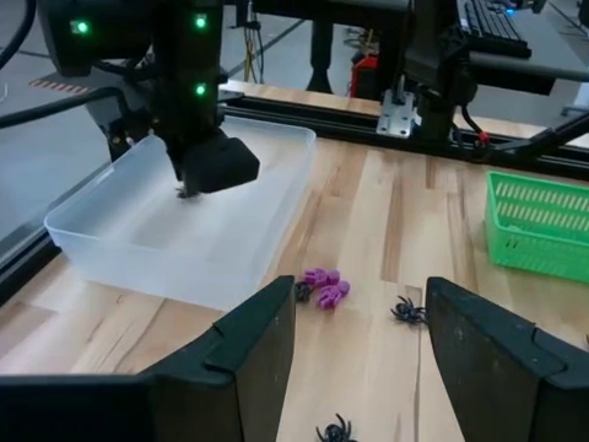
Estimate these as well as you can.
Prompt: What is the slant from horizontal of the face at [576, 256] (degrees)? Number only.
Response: 84

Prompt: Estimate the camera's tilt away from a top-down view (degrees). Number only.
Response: 51

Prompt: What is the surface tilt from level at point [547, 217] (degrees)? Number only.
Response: 71

